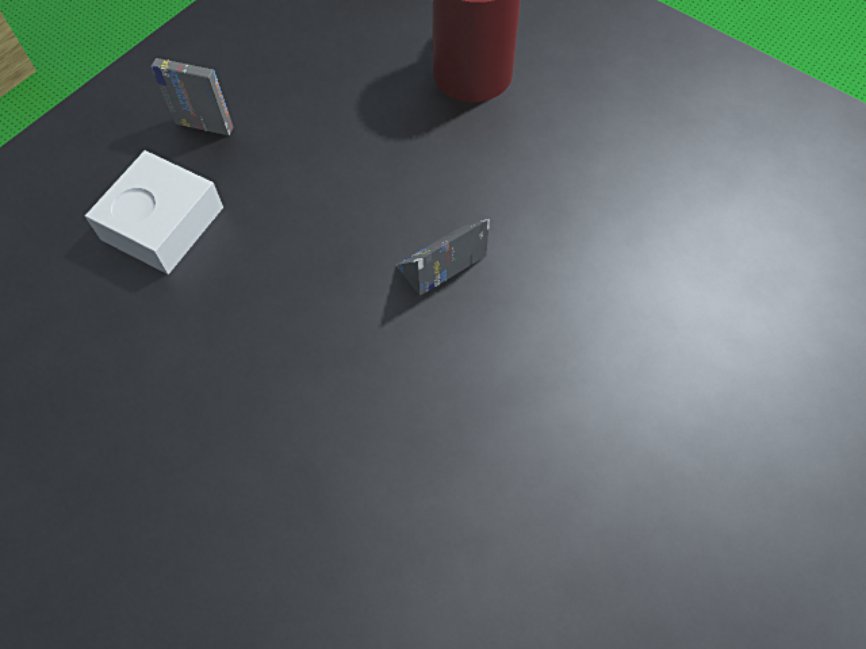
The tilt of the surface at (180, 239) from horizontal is 90°.
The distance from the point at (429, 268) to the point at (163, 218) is 8in.
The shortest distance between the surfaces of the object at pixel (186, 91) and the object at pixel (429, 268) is 8in.
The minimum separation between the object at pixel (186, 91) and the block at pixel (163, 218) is 2in.
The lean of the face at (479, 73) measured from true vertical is 0°.
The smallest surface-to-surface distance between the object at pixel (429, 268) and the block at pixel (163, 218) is 6in.
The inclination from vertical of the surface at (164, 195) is 90°.
